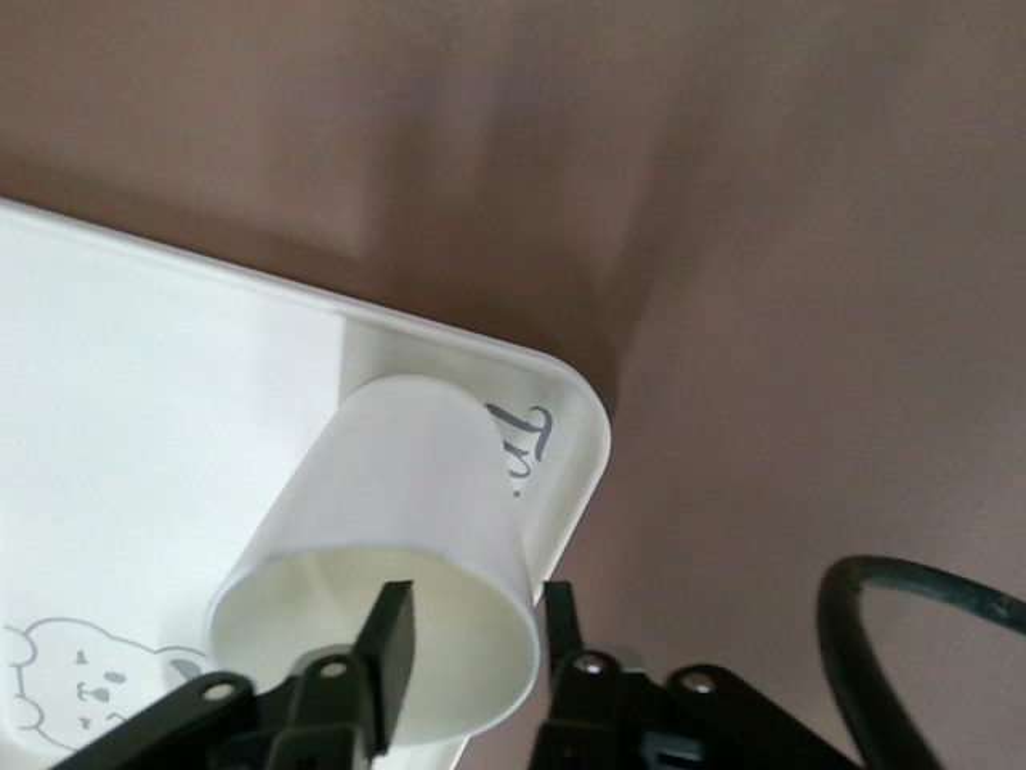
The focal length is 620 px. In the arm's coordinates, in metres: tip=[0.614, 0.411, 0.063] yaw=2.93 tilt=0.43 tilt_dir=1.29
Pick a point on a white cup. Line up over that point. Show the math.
White cup: pixel (401, 496)
Going straight down, the gripper lands at: (475, 613)
Gap right in the image ≈ -0.014 m
Gap up in the image ≈ 0.045 m
Image right, in the arm's axes = (cos(yaw), sin(yaw)) = (cos(2.93), sin(2.93)) = (-0.978, 0.210)
Image up, in the arm's axes = (-sin(yaw), cos(yaw)) = (-0.210, -0.978)
Move = gap right × image right + gap up × image up = -0.014 × (-0.978, 0.210) + 0.045 × (-0.210, -0.978) = (0.004, -0.047) m
Target = tip + move = (0.614, 0.411) + (0.004, -0.047) = (0.618, 0.364) m
Length of the move = √(0.004² + (-0.047)²) = 0.047 m
Lined up already (within 0.02 m)? 0.047 ≥ 0.02, so no
